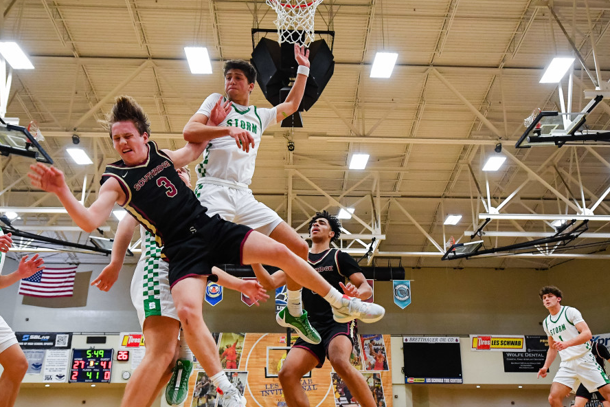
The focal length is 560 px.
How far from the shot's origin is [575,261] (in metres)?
24.6

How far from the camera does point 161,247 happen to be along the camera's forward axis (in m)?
3.12

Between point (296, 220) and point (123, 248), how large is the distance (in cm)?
1890

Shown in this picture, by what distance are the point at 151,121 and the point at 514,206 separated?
12.8 meters

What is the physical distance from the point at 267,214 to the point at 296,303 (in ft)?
2.36

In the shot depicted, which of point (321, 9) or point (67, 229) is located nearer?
point (321, 9)

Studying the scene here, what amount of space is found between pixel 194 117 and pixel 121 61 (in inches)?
423

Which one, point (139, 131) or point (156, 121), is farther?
point (156, 121)

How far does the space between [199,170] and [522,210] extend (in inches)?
762

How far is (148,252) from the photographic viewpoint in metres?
3.28

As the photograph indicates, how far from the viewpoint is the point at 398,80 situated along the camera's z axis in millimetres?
14278

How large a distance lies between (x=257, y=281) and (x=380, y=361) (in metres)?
18.9

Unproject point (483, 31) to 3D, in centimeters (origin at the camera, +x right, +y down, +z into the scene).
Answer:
(392, -377, 1290)

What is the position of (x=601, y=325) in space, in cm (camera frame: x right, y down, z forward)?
(1152, 478, 2276)

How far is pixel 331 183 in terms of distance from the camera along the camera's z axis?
62.8ft

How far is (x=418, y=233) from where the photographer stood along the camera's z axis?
2350 centimetres

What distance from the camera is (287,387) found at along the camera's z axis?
4.17 meters

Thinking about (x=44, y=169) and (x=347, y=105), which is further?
(x=347, y=105)

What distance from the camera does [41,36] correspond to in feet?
40.7

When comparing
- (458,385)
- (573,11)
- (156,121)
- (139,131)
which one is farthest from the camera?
(458,385)

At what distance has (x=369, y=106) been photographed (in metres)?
15.3

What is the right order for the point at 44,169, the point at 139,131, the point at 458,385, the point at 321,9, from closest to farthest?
the point at 44,169, the point at 139,131, the point at 321,9, the point at 458,385

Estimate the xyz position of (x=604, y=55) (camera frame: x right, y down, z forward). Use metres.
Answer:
(6.86, -3.40, 13.68)
